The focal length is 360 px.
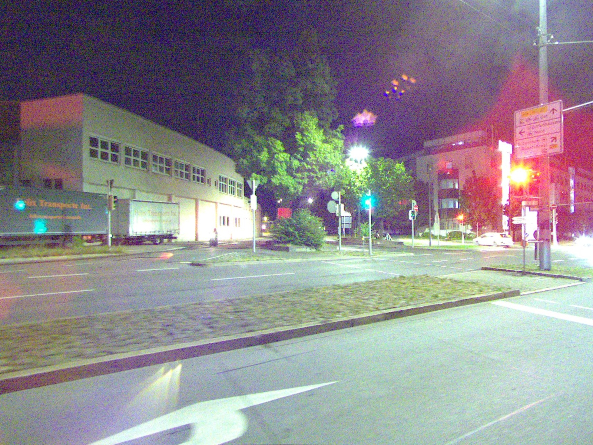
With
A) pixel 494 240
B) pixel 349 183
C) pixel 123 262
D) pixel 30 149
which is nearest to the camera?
pixel 123 262

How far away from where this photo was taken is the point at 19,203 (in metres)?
21.1

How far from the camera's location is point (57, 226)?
23.3 metres

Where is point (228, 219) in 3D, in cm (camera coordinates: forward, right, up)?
(5498, -1029, 45)

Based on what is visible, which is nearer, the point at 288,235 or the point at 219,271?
the point at 219,271

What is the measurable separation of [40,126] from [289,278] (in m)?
29.6

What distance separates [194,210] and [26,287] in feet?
120

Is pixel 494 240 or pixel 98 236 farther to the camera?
pixel 494 240

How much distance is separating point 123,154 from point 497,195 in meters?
65.1

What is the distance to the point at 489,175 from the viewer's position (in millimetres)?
69990

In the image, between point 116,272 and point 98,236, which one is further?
point 98,236

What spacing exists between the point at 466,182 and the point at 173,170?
50365 millimetres

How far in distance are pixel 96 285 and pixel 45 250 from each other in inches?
444

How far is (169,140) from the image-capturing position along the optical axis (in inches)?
1524

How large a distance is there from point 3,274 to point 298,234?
17419 mm

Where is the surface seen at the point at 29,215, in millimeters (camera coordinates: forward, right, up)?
(21640, -16216, 419)

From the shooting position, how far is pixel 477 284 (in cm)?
873

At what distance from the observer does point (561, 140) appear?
12.9 m

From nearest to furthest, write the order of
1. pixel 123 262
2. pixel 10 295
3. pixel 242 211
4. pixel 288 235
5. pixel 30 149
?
pixel 10 295 → pixel 123 262 → pixel 288 235 → pixel 30 149 → pixel 242 211

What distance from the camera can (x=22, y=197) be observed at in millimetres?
21315

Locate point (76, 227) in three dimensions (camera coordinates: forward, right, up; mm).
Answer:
(24385, -15003, -350)

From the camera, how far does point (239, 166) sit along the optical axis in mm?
26728

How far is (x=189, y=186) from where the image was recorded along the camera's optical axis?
42526 mm
